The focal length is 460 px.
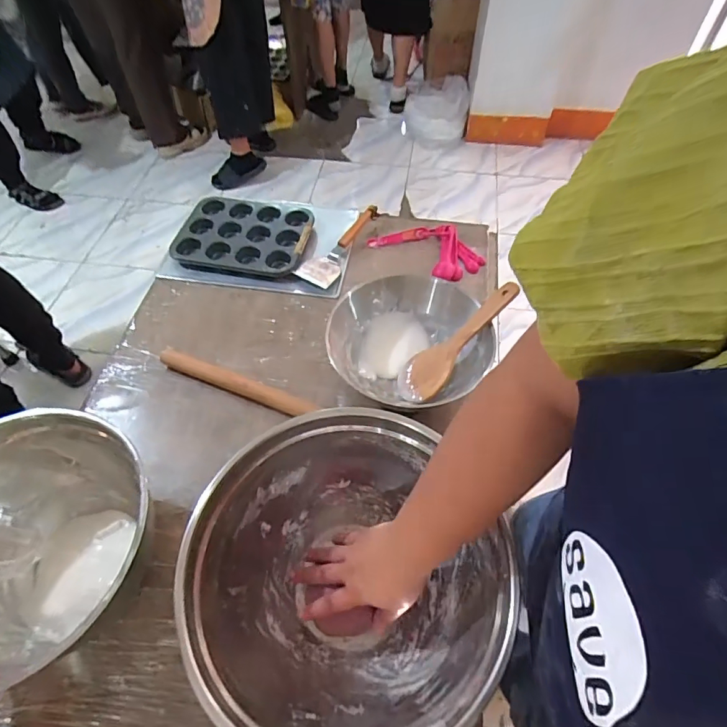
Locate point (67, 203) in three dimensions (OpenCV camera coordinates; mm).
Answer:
(-1249, -675, 1926)

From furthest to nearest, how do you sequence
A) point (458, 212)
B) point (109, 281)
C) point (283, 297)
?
point (458, 212) > point (109, 281) > point (283, 297)

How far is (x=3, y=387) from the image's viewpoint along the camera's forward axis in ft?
3.809

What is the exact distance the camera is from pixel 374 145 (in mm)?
2106

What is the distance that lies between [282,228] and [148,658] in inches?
28.43

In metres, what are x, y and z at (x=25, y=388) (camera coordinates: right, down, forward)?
(-1.121, 0.083, 1.513)

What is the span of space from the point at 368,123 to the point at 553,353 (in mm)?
2322

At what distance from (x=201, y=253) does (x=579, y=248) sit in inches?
30.82

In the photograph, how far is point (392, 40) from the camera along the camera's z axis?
2333 millimetres

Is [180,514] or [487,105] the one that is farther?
[487,105]

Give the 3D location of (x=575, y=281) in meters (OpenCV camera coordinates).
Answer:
(0.101, -0.039, 0.219)

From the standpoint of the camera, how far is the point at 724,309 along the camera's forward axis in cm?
17.3

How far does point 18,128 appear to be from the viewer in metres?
1.896

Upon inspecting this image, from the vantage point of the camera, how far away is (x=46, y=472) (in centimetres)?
52.8

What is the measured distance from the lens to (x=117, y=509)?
60.5cm

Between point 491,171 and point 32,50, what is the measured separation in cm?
204.8

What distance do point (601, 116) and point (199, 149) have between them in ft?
5.900

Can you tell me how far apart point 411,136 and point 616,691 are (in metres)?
2.236

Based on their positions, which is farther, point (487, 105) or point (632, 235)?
point (487, 105)

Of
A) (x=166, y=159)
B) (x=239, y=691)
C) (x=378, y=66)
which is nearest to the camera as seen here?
(x=239, y=691)

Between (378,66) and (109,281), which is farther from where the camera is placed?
(378,66)

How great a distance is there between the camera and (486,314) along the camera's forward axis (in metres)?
0.656

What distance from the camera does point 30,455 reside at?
0.513m
